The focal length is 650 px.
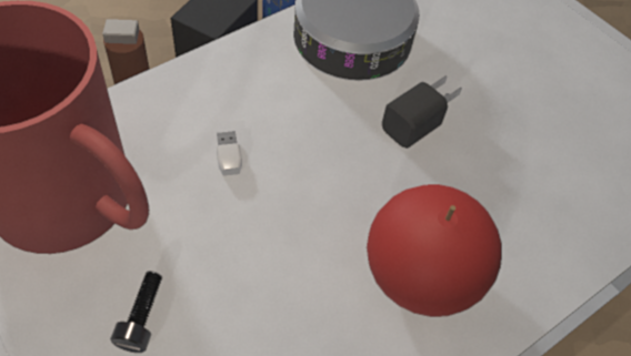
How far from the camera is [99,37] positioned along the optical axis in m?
0.761

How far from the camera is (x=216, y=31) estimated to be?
2.159 ft

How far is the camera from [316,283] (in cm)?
36.2

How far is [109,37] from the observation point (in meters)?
0.637

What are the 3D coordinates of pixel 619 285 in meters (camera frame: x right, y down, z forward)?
(0.275, 0.098, 0.613)

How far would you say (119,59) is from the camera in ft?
2.123

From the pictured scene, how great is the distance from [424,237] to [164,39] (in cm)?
54.5

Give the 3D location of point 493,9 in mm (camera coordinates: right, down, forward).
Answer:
(135, -129, 502)

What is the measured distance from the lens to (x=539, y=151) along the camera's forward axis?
1.402ft

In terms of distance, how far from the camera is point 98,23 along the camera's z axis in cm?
77.4

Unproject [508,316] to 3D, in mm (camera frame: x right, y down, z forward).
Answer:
(104, 75, 361)

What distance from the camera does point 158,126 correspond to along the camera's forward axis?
1.359ft

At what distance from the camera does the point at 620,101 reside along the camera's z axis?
458 mm
